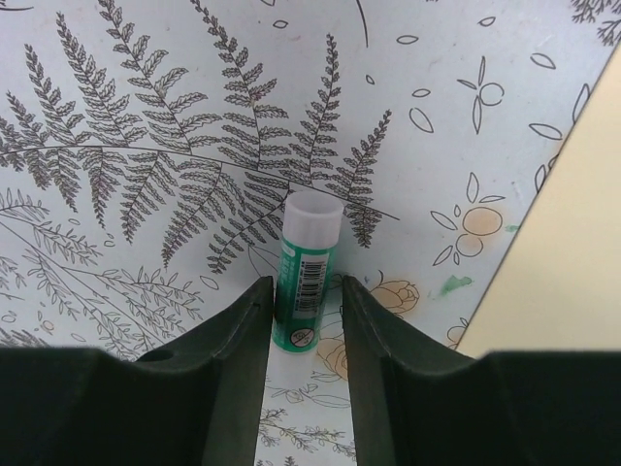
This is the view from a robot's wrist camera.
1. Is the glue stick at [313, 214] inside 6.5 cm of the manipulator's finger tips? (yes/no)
yes
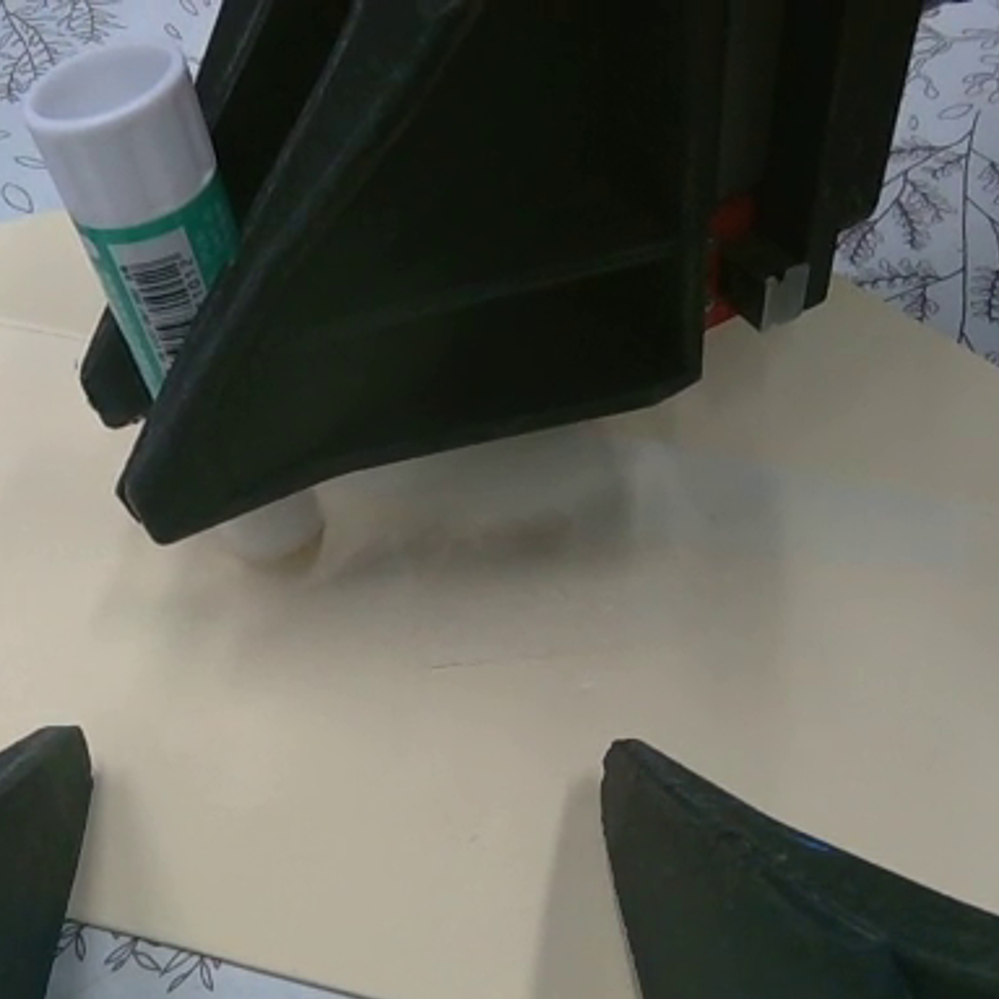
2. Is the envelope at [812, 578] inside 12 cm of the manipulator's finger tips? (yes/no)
yes
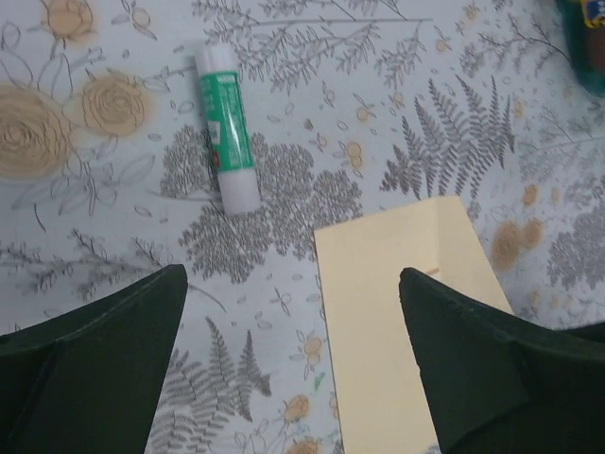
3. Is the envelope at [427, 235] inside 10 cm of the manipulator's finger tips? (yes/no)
no
